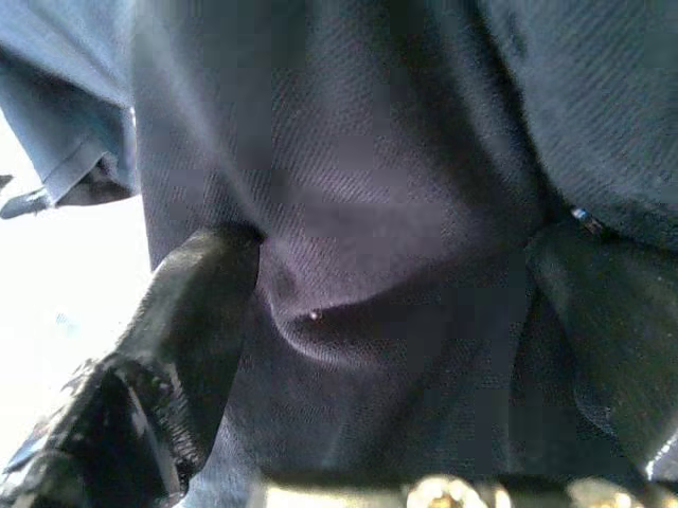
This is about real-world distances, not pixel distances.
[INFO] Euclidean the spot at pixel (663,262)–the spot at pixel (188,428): 7.7 cm
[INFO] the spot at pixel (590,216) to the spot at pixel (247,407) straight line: 8.9 cm
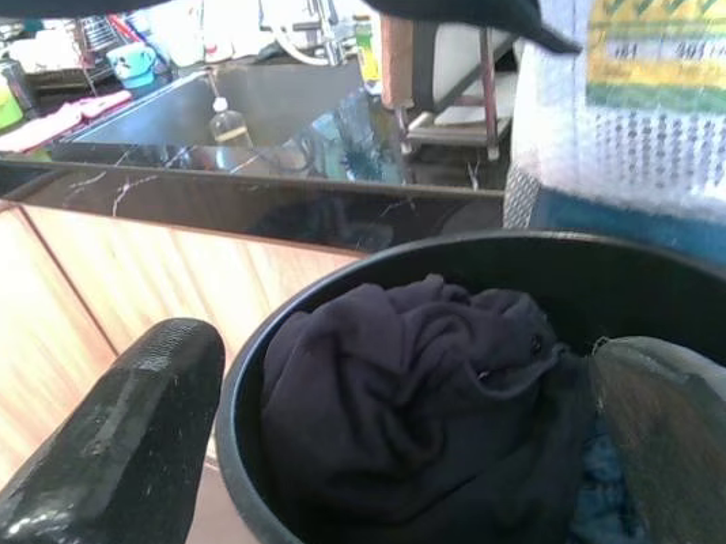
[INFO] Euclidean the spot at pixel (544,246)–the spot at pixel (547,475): 16.0 cm
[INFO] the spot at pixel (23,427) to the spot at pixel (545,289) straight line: 100.9 cm
